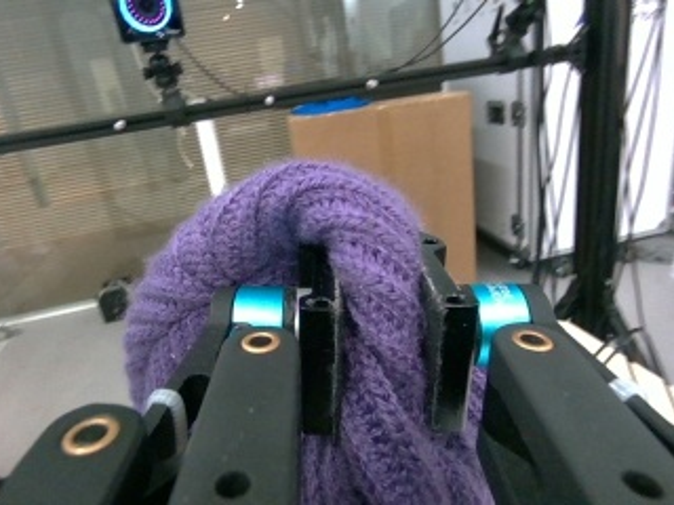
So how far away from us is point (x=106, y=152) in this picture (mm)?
approx. 2152 mm
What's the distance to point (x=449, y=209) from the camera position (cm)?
approx. 191.6 cm
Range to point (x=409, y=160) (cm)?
approx. 181.5 cm
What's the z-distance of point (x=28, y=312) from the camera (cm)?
approx. 231.7 cm
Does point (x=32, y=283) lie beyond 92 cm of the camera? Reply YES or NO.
YES
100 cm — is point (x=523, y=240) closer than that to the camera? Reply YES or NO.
NO
